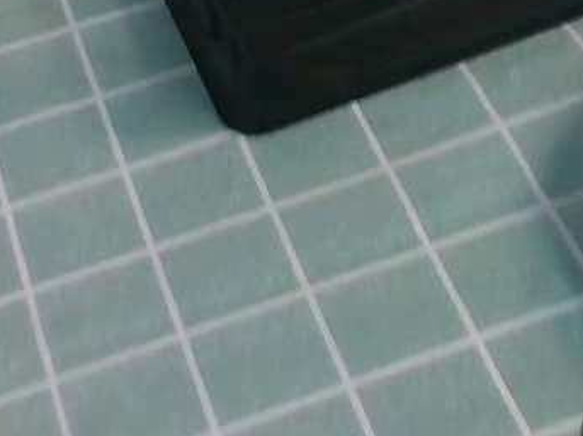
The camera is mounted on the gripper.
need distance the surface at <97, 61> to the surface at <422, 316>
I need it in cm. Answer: Looks like 18.9 cm.
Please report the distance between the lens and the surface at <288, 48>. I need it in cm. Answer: 41.9 cm or so.
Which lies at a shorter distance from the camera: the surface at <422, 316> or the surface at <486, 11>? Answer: It's the surface at <422, 316>.
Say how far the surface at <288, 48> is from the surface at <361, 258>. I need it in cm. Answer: roughly 9.4 cm
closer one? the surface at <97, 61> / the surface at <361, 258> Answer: That's the surface at <361, 258>.
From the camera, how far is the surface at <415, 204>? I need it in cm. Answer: Close to 39.8 cm.
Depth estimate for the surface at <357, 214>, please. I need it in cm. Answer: The depth is 39.9 cm.
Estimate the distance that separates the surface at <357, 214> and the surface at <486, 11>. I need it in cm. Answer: About 11.0 cm apart.
